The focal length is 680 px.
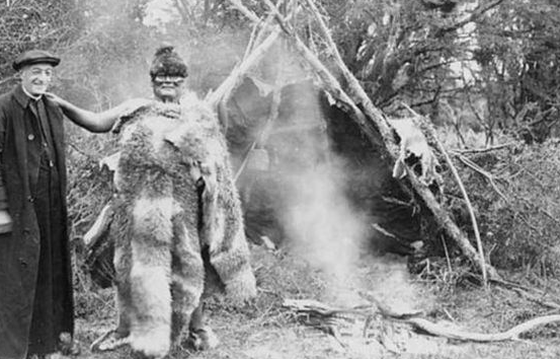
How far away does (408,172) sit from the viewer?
19.0 ft

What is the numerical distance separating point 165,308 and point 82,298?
1.28m

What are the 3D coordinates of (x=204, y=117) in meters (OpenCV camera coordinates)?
(-0.49, -0.40, 4.37)

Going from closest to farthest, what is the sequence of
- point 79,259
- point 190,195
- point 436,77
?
point 190,195 < point 79,259 < point 436,77

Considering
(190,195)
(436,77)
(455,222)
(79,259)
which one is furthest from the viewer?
(436,77)

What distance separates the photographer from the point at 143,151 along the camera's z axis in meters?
4.16

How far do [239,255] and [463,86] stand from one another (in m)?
3.75

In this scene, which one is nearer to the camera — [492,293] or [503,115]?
[492,293]

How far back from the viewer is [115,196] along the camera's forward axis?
424cm

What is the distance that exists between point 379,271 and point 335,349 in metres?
1.70

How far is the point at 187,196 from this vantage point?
425cm

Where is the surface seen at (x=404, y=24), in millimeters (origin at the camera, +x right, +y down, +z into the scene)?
(1277, -1585, 7025)

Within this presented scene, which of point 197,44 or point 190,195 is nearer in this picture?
point 190,195

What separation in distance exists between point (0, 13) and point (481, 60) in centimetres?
432

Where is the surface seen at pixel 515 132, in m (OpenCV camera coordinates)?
(2.18, -0.44, 6.40)

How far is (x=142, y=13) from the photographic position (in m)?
6.30

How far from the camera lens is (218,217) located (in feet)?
14.5

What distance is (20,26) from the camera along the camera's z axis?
506 cm

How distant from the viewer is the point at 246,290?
14.7 ft

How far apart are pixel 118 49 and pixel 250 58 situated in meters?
1.25

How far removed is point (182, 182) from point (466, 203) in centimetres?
279

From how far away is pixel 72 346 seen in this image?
422cm

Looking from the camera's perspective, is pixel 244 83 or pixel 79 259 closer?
pixel 79 259
